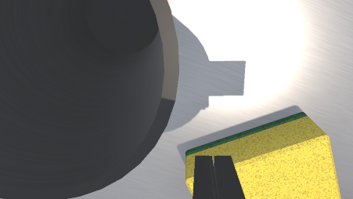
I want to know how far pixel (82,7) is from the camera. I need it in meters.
approx. 0.144 meters
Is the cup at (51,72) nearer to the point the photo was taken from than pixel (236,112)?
yes
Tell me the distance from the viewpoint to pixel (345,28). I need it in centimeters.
approx. 15.2 centimeters
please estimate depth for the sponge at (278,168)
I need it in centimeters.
approx. 15.2 centimeters
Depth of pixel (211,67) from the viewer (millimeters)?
approx. 165 millimeters
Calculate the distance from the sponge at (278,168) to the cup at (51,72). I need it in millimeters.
approx. 135 millimeters
